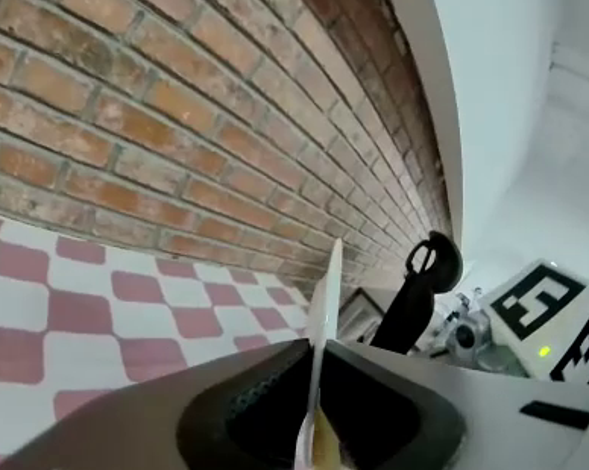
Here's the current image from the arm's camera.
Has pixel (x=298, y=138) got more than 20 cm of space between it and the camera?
Yes.
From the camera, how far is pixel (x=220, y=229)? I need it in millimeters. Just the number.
488
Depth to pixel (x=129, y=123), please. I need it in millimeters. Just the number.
279
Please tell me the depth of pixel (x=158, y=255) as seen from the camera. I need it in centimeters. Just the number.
43.4
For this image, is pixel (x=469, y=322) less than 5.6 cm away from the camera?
No.
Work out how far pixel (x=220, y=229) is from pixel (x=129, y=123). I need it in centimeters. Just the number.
27.1
